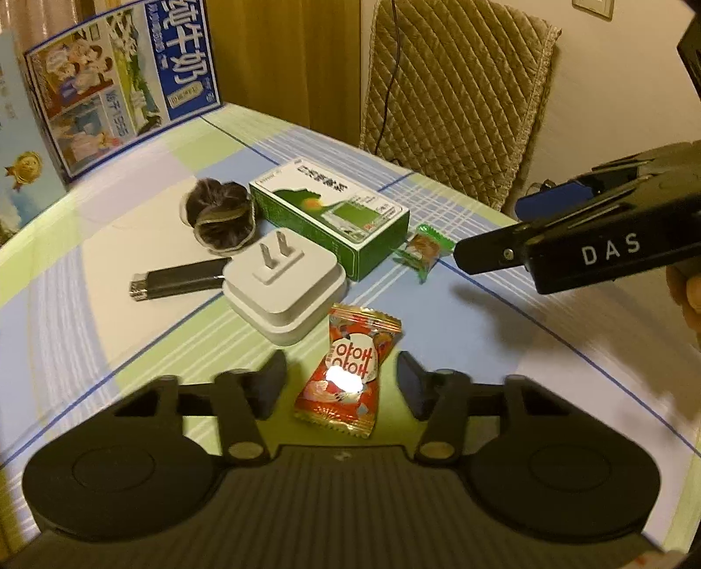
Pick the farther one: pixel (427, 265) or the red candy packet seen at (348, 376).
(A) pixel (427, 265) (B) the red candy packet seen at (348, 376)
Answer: A
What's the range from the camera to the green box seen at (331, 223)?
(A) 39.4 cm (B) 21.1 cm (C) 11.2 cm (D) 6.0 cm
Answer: B
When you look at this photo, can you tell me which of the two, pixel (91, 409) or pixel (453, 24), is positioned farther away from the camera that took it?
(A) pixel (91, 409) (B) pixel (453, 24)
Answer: B
